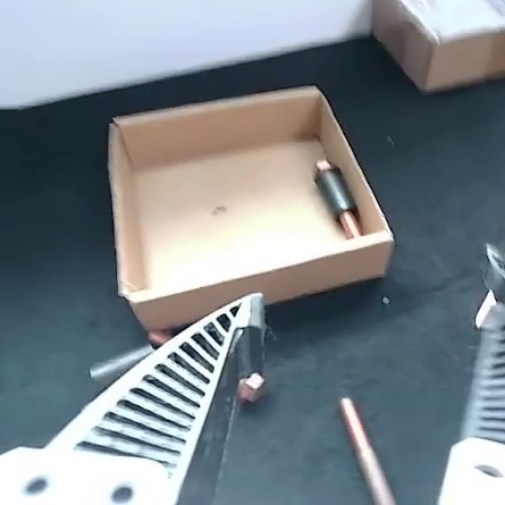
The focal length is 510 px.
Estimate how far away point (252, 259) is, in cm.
33.5
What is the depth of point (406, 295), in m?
0.316
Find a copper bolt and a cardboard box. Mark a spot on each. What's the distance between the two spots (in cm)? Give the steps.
Copper bolt: at (378, 488), depth ≈ 24.9 cm
Cardboard box: at (224, 218), depth ≈ 35.7 cm
Gap in the image plane ≈ 15.9 cm
Depth gap = 35.7 − 24.9 = 10.8 cm
Total distance = √(gap in the image plane² + depth gap²) = √(15.9² + 10.8²) = 19.2 cm
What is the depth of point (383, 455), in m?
0.260
